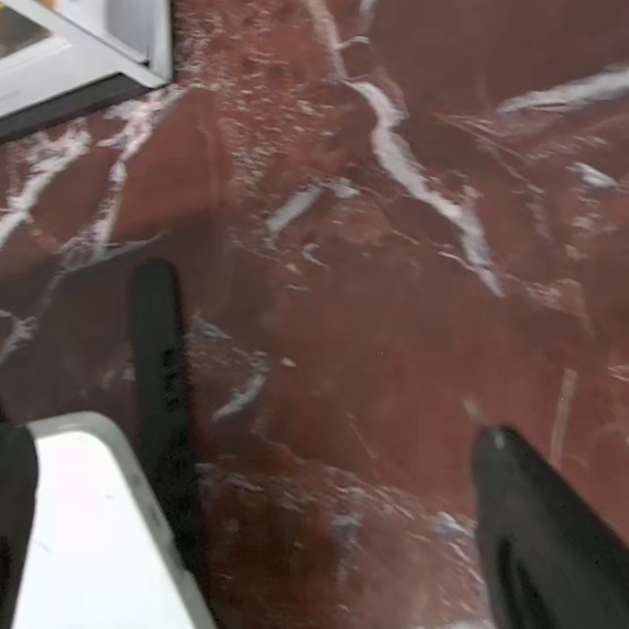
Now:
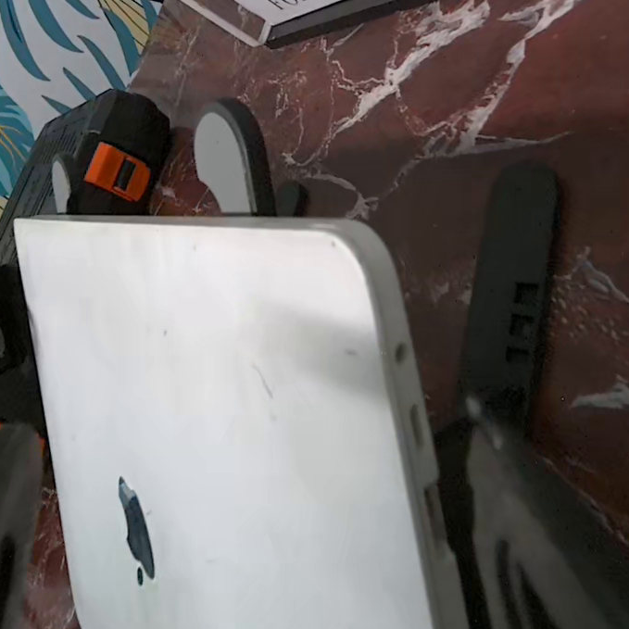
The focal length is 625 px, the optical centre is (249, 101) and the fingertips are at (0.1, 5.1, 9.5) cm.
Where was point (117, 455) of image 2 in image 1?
out of view
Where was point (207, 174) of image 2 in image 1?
out of view
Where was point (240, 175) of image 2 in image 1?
out of view
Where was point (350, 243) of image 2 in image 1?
[94, 432]
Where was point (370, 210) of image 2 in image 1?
[30, 330]
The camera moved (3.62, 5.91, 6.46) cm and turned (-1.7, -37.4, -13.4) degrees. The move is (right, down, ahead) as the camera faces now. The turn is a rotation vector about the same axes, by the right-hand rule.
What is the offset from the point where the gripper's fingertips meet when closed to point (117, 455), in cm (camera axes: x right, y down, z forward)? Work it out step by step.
Same point in image 1: out of view, so can't triangulate
Depth by eye ≈ 24.3 cm
Right of the camera ≈ -5.1 cm
Down from the camera ≈ 12.8 cm
From the fingertips = (right, down, depth) - fingertips = (-5.1, 12.8, 24.3) - (0.1, 5.1, 9.5) = (-5.2, 7.7, 14.8) cm
Would closing now pinch that exact spot? no
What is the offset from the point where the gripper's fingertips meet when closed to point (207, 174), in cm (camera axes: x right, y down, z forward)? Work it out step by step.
Same point in image 1: out of view, so can't triangulate
Depth by eye ≈ 17.9 cm
Right of the camera ≈ -1.2 cm
Down from the camera ≈ 1.9 cm
From the fingertips = (right, down, depth) - fingertips = (-1.2, 1.9, 17.9) - (0.1, 5.1, 9.5) = (-1.3, -3.2, 8.4) cm
Would closing now pinch that exact spot? no
